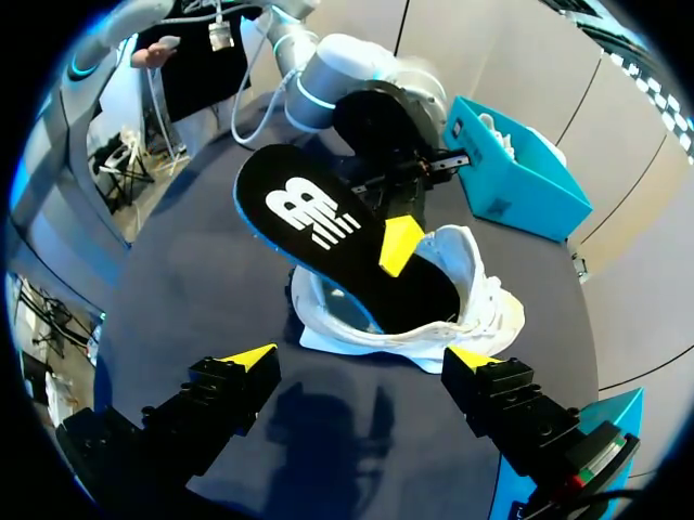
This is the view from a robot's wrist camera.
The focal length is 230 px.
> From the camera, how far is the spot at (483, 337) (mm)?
about 208 millimeters
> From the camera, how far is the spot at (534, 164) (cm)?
about 50.1 centimeters
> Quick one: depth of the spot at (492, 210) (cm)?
about 37.6 centimeters
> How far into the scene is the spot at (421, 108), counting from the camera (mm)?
about 184 millimeters
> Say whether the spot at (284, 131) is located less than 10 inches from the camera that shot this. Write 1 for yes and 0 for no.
0
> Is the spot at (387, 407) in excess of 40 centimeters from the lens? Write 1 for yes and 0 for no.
0
